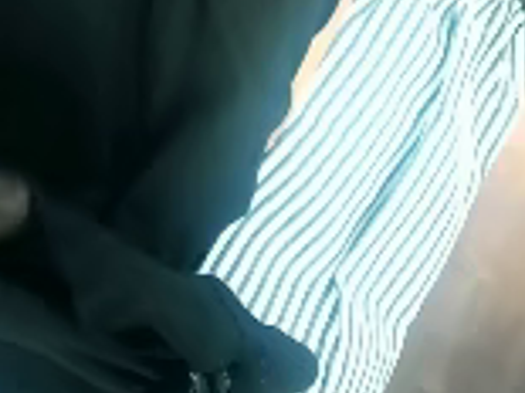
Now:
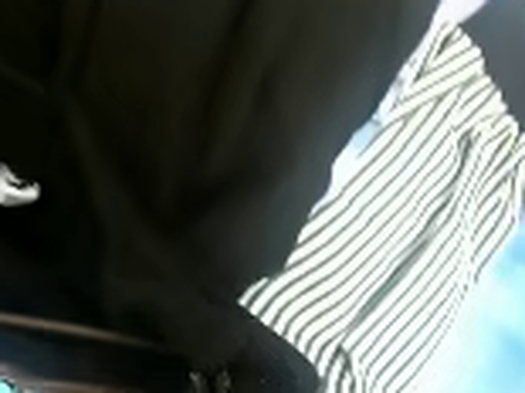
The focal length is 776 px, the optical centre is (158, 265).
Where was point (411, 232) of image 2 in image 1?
[398, 134]
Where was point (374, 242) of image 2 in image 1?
[354, 156]
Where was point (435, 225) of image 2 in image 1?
[426, 122]
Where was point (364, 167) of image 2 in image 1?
[328, 75]
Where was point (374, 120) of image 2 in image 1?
[334, 18]
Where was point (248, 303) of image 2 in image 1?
[222, 250]
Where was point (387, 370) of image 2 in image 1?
[392, 293]
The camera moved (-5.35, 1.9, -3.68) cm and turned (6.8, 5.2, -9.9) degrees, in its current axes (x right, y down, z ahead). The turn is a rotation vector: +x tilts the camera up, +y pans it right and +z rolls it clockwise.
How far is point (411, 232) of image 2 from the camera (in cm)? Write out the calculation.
In image 1: (398, 134)
Lens distortion: small
With the camera's turn undone = (398, 134) rotated by (-6.8, -5.2, 9.9) degrees = (331, 265)
Disparity in x = 331 - 411 = -80 px
Pixels from centre = 331 - 158 = 173 px
Depth = (focal length * move right - pixels from centre * move ahead) / disparity = (776 * (-5.35) - 173 * (-3.68)) / (-80) = (-4151.6 - (-636.64)) / (-80) = -3514.96 / (-80) = 43.9 cm
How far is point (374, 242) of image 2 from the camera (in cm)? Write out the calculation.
In image 1: (354, 156)
Lens distortion: small
With the camera's turn undone = (354, 156) rotated by (-6.8, -5.2, 9.9) degrees = (287, 278)
Disparity in x = 287 - 374 = -87 px
Pixels from centre = 287 - 158 = 129 px
Depth = (focal length * move right - pixels from centre * move ahead) / disparity = (776 * (-5.35) - 129 * (-3.68)) / (-87) = (-4151.6 - (-474.72)) / (-87) = -3676.88 / (-87) = 42.3 cm
